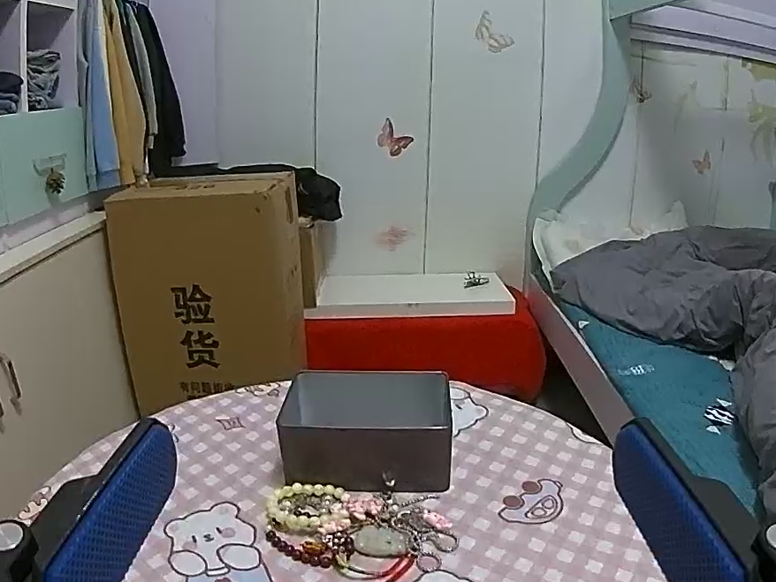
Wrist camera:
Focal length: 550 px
<question>Teleop here, how wide is the grey box at pixel x=352, y=430 so I can set the jaws? Reply in plain English.</question>
<answer>That'd be about 13.9 cm.</answer>
<question>What's the camera's distance to the tall cardboard box at pixel x=205, y=255? Reply in plain English.</question>
<answer>It's 122.6 cm away.</answer>
<question>What depth would a depth sensor at the camera report for the grey box at pixel x=352, y=430? Reply in plain English.</question>
<answer>I'd estimate 41.9 cm.</answer>
<question>The tall cardboard box at pixel x=205, y=255 to the grey box at pixel x=352, y=430, how far? Reply in plain English.</question>
<answer>I'd say 91.7 cm.</answer>
